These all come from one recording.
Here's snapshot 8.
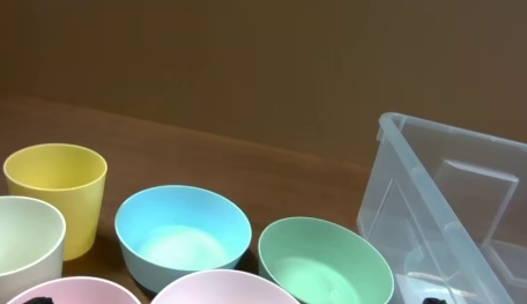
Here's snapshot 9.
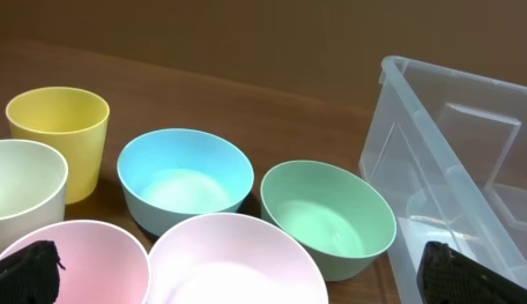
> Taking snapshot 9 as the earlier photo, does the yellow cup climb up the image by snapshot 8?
no
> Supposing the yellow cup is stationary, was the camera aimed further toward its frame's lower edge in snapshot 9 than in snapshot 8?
yes
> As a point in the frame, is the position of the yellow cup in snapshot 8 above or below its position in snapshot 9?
below
